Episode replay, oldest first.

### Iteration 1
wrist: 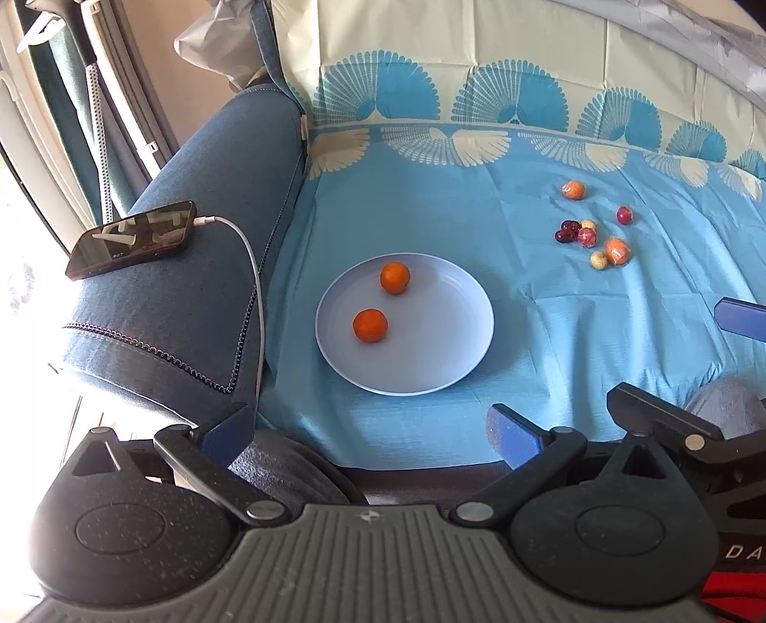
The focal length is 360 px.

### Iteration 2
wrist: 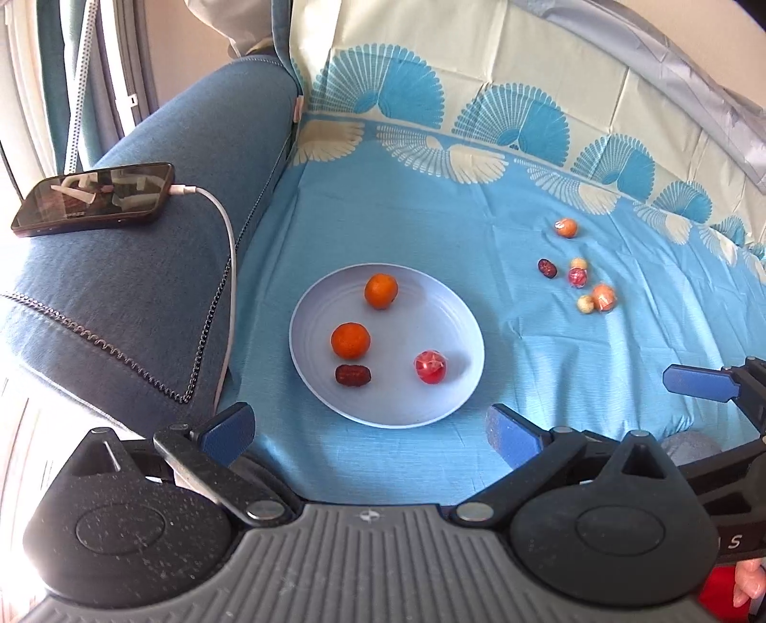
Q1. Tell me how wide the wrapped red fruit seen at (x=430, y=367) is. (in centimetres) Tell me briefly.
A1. 3.1cm, roughly.

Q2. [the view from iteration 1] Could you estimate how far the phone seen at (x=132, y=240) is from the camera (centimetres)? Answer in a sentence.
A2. It's roughly 30.7cm from the lens.

